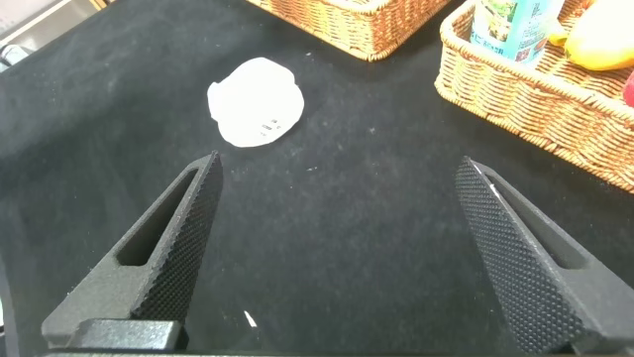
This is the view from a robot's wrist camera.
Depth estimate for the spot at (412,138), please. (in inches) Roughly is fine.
12 inches or so.
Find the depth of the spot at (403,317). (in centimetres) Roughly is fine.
It's roughly 24 centimetres from the lens.
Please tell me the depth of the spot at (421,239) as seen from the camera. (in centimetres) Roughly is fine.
The depth is 26 centimetres.
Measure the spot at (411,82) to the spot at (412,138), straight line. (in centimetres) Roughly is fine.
Close to 8 centimetres.
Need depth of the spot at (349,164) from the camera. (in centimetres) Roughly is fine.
Close to 32 centimetres.
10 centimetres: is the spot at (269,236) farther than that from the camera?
Yep.
